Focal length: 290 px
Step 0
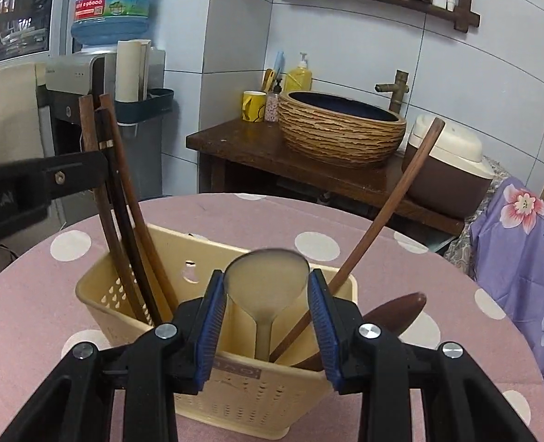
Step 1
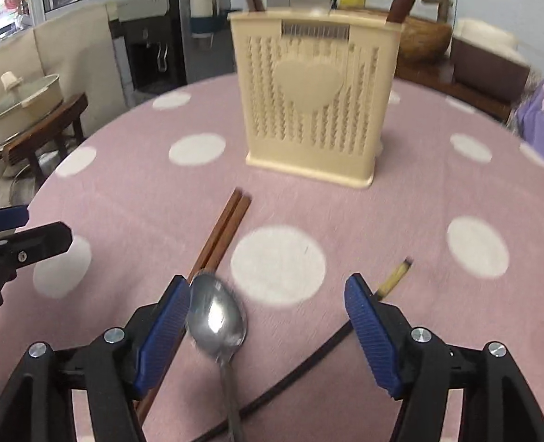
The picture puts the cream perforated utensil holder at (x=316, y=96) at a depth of two hundred nineteen millimetres.
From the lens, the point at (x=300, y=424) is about one hundred twenty-nine millimetres away.
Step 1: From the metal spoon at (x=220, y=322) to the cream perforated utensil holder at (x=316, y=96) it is one hundred eighty-seven millimetres.
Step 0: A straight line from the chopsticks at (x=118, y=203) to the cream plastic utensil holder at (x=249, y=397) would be one hundred thirty-five millimetres long.
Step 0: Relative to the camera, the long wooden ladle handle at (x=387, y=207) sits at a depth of one hundred forty-seven millimetres.
